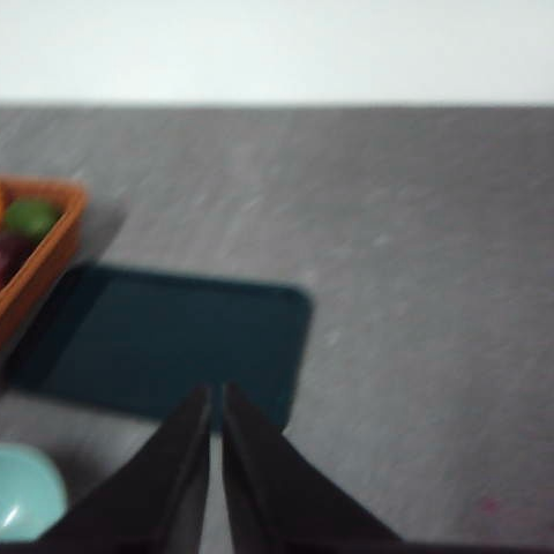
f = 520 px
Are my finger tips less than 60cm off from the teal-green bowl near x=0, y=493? Yes
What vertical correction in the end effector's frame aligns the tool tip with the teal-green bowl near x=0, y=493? Down: 21.7cm
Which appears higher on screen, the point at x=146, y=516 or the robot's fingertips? The robot's fingertips
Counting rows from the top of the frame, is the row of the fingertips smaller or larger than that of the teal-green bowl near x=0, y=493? Smaller
